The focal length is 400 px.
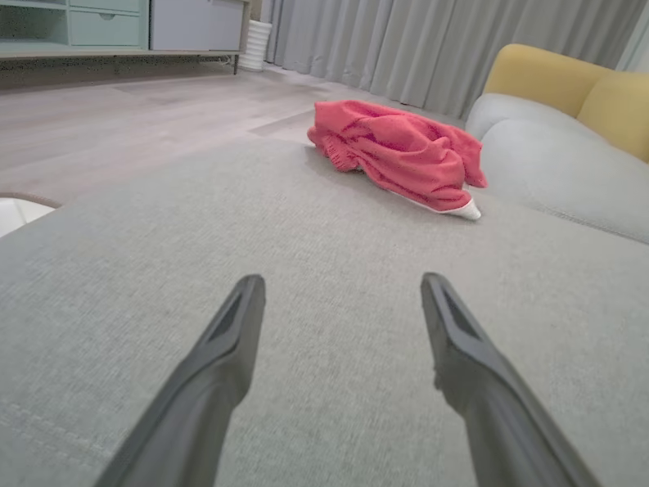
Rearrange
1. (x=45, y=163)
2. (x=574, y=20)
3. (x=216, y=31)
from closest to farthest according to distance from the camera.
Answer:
(x=45, y=163) → (x=216, y=31) → (x=574, y=20)

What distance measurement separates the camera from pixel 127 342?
0.207 metres

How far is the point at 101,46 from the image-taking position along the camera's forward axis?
6.083ft

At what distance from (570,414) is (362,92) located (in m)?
3.766

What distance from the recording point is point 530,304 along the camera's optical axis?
0.915 ft

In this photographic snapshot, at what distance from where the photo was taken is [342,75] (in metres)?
3.752

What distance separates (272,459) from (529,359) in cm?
16.1

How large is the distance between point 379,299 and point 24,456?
193 mm

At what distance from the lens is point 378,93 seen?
3679 millimetres

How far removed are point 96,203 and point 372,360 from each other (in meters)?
0.246

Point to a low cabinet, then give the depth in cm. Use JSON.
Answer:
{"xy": [21, 1], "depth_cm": 149.7}

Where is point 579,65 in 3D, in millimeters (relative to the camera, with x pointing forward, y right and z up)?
(2458, 1605, 1129)

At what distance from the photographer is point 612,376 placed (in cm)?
23.2

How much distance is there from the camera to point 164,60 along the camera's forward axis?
9.205 feet

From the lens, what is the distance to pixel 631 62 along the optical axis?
2760mm

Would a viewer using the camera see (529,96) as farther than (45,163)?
Yes

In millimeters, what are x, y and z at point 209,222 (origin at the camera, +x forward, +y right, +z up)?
(307, -87, 16)

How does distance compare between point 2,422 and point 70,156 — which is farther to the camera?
point 70,156
